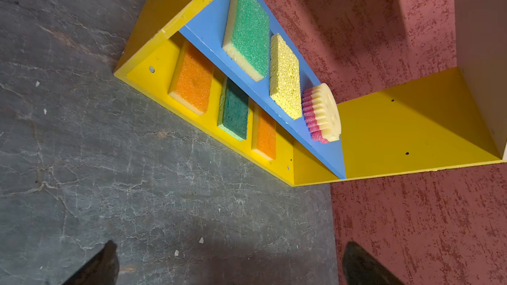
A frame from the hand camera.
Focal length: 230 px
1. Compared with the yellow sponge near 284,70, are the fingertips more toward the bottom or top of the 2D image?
bottom
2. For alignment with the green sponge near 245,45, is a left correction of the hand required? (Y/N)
N
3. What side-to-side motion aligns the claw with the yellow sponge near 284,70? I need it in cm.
9 centimeters right
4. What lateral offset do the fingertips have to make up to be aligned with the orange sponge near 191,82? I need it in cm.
6 centimeters left
